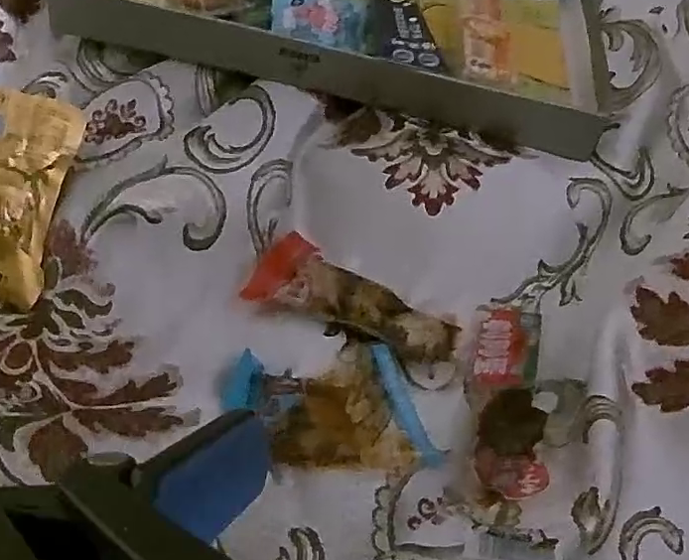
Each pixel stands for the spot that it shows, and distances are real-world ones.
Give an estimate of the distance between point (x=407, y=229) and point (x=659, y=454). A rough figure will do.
approximately 0.18 m
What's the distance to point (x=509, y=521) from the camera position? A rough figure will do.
approximately 0.25 m
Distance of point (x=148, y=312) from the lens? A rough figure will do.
approximately 0.35 m
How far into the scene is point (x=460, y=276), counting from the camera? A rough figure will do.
approximately 0.39 m
